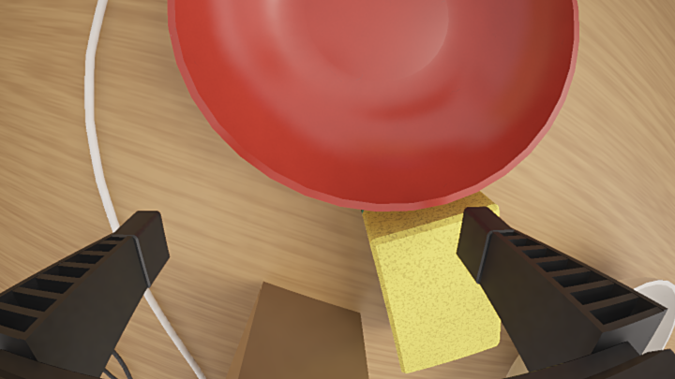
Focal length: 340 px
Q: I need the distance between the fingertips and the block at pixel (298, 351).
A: 7.1 centimetres
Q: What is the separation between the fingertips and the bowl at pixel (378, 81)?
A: 7.7 centimetres
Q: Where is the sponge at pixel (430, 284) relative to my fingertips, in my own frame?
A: 5.0 centimetres to the right, then 3.4 centimetres down, then 2.0 centimetres forward
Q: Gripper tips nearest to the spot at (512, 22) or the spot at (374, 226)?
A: the spot at (374, 226)
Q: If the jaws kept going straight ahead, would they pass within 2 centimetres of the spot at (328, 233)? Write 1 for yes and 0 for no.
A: 0
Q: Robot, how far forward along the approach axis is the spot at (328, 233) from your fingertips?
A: 6.1 centimetres
